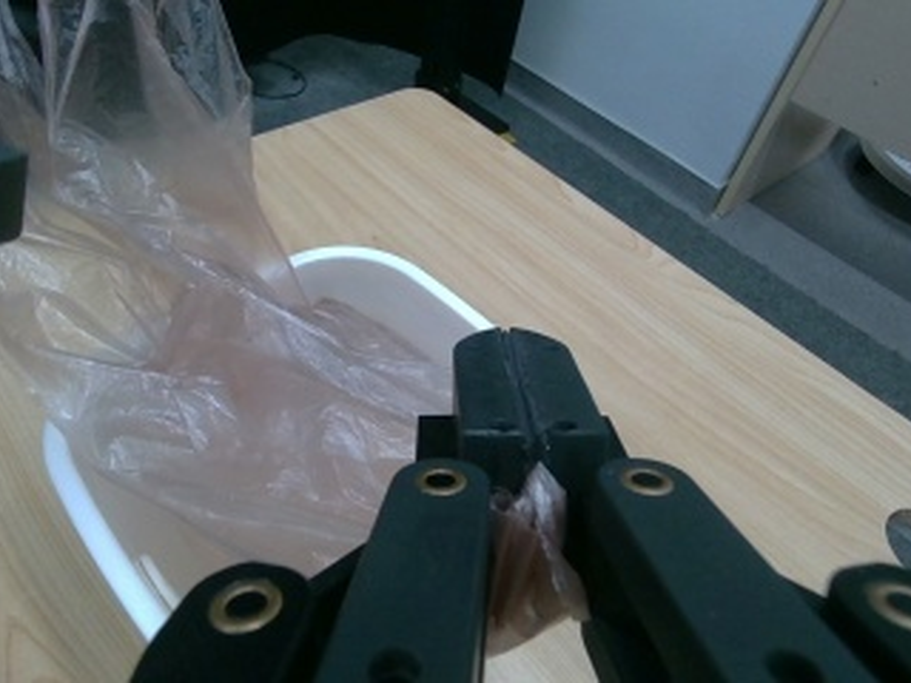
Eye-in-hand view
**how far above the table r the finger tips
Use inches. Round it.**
9

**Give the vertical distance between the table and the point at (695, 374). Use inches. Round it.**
0

